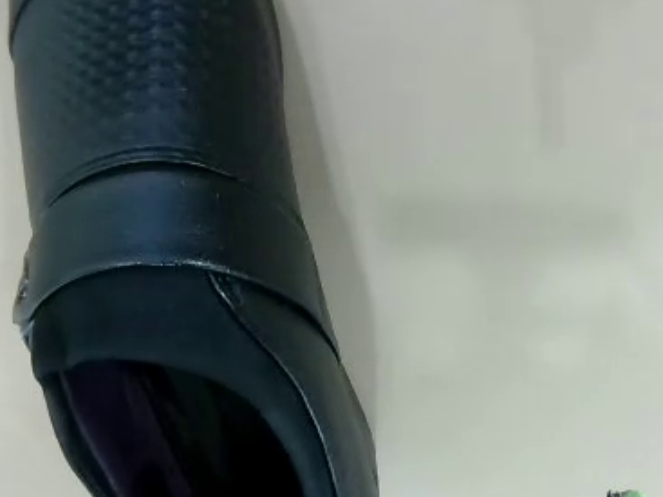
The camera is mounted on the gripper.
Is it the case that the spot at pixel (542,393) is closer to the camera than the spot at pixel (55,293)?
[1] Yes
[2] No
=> 2
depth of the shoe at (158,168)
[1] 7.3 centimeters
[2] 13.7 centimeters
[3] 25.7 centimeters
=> 2
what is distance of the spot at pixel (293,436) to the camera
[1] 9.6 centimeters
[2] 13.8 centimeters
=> 2
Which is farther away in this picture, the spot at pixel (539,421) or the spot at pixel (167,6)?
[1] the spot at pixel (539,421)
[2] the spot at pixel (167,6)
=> 1
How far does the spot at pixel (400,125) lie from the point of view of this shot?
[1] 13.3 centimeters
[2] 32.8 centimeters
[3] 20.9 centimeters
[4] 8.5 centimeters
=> 3
